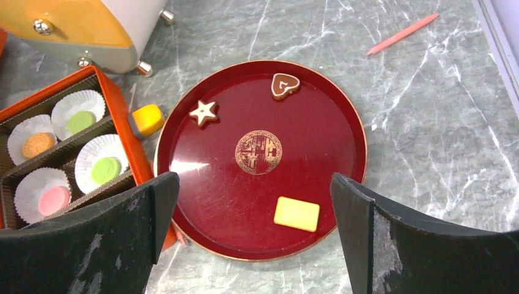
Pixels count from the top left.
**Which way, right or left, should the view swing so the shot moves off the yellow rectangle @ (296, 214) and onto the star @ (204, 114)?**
Left.

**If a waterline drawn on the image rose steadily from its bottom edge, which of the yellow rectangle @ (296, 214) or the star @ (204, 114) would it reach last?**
The star.

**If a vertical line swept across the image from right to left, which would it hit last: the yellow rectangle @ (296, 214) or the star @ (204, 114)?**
The star.

